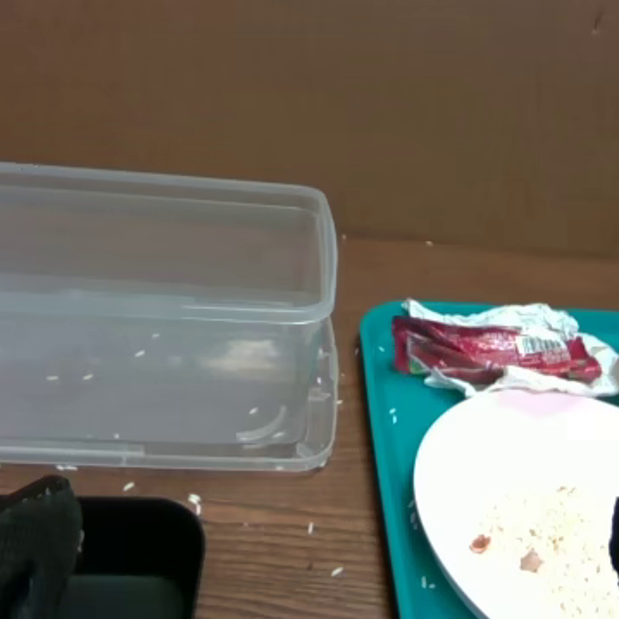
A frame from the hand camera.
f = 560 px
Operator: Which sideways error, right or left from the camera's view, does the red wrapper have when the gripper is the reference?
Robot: right
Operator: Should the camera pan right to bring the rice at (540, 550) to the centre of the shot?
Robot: yes
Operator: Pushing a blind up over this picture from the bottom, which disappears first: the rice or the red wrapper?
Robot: the rice
